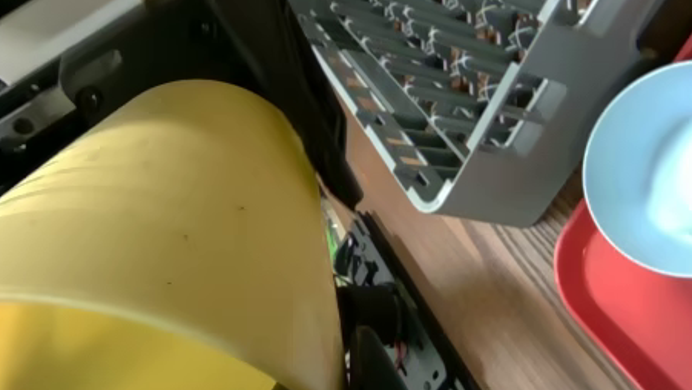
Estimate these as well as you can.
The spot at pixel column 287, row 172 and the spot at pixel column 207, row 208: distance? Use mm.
Approximately 30 mm.
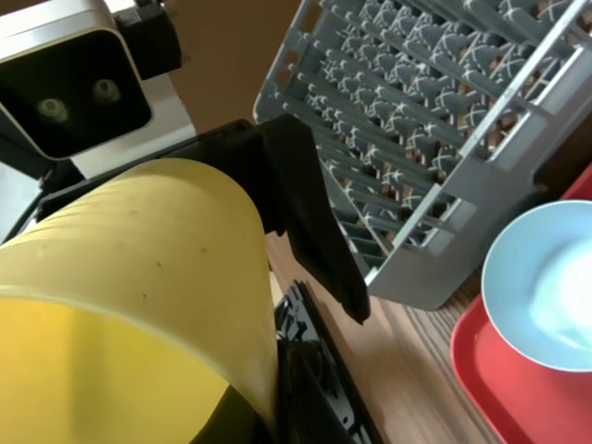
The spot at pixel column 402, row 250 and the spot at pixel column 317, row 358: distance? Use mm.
Approximately 229 mm.
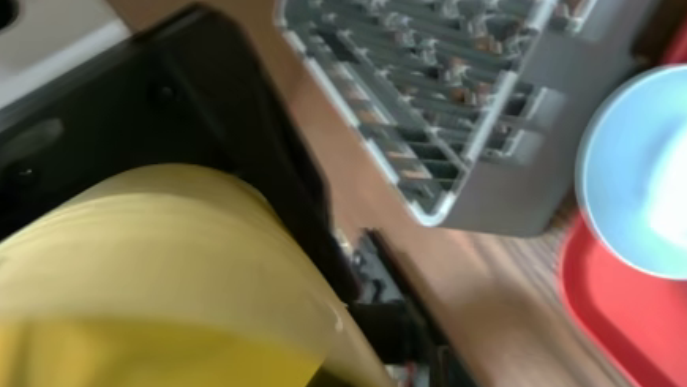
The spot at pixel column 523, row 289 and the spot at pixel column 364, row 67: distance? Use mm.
Approximately 315 mm.
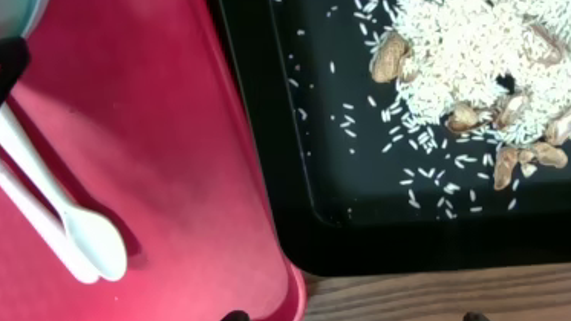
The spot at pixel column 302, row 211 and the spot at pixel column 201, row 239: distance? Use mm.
Approximately 78 mm.
